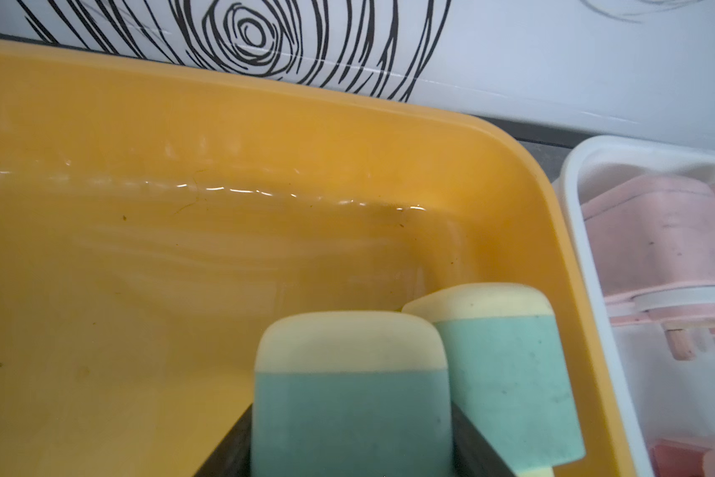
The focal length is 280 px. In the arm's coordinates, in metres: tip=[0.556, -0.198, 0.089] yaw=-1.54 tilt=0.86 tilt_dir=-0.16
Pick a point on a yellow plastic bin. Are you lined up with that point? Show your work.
Yellow plastic bin: at (173, 205)
Where the gripper would land, going straight down: (350, 413)
Offset right in the picture ≈ -0.098 m
Offset up in the picture ≈ 0.103 m
Picture right, in the arm's axes = (cos(yaw), sin(yaw)) = (cos(-1.54), sin(-1.54)) = (0.031, -1.000)
Picture up, in the arm's axes = (-sin(yaw), cos(yaw)) = (1.000, 0.031)
Move = offset right · picture right + offset up · picture up = -0.098 · (0.031, -1.000) + 0.103 · (1.000, 0.031) = (0.100, 0.101) m
Goal = tip + move = (0.556, -0.198) + (0.100, 0.101) = (0.656, -0.097) m
Distance to move = √(0.100² + 0.101²) = 0.142 m
Lined up (within 0.02 m)? 0.142 ≥ 0.02, so no
